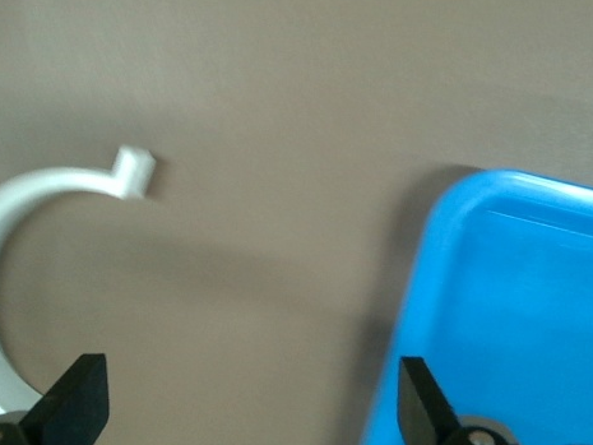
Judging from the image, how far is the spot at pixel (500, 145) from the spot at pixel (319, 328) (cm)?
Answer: 14 centimetres
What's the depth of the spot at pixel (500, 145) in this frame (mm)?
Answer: 267 millimetres
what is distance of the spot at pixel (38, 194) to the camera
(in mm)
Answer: 277 millimetres
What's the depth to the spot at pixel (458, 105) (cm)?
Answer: 27 centimetres
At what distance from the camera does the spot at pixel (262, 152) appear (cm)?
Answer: 28 centimetres
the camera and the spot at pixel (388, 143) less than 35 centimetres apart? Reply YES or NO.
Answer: YES
